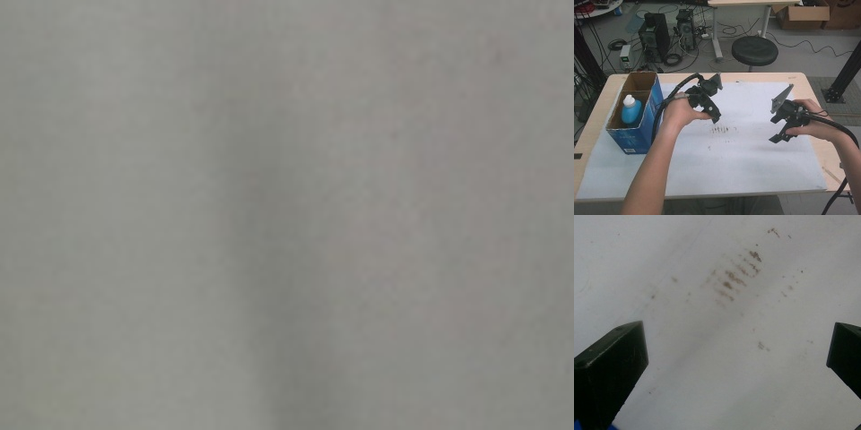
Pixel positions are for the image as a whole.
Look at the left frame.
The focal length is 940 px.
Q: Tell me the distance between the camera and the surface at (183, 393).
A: Around 0.212 m.
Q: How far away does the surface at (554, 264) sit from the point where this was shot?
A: Approximately 0.217 m.
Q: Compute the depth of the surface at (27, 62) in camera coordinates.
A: The depth is 0.212 m.
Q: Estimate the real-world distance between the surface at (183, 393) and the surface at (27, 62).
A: Roughly 0.084 m in a straight line.
